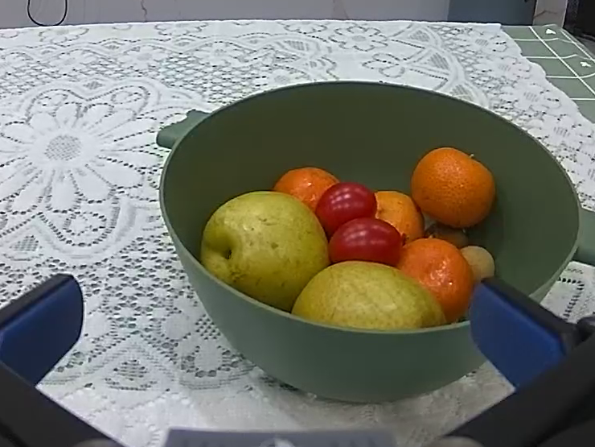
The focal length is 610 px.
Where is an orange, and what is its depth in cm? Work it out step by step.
Pixel: (450, 182)
Edge pixels: (415, 166), (490, 209)
Apparent size = √((490 − 415)² + (209 − 166)²) = 86 px
True size ≈ 4.7 cm
Distance = focal length × true size / apparent size = 610 × 4.7 / 86 = 33.3 cm
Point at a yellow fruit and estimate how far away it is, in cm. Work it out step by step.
Pixel: (361, 295)
Edge pixels: (303, 289), (436, 302)
Apparent size = √((436 − 303)² + (302 − 289)²) = 134 px
True size ≈ 5.5 cm
Distance = focal length × true size / apparent size = 610 × 5.5 / 134 = 25.0 cm
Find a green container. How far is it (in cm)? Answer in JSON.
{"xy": [366, 131], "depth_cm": 36.3}
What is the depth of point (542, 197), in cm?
28.9
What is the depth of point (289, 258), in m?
0.269
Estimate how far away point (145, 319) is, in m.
0.302
